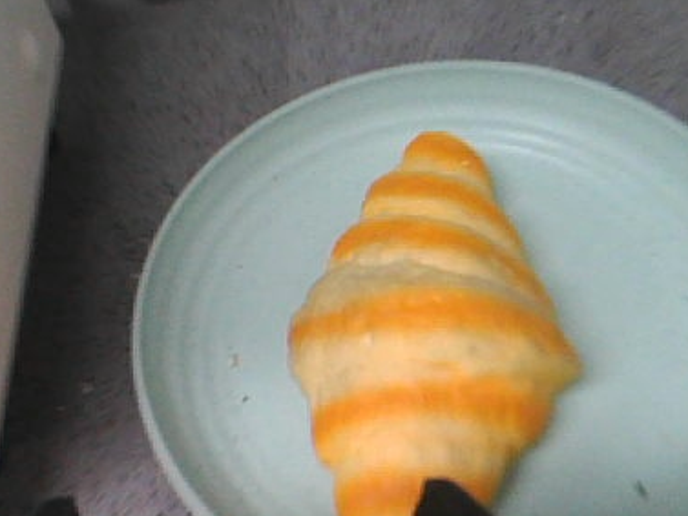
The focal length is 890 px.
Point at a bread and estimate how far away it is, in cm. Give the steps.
Location: (435, 350)
Opposite edges: (312, 288), (524, 452)
Apparent size = sqrt((524 - 312)^2 + (452 - 288)^2) = 268 px
Real size ≈ 8.0 cm
Depth = focal length * real size / apparent size = 890 * 8.0 / 268 = 26.6 cm
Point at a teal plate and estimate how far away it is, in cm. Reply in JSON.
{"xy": [207, 350], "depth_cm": 30.4}
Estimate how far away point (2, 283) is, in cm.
28.1
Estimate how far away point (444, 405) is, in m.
0.24
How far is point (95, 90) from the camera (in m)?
0.40
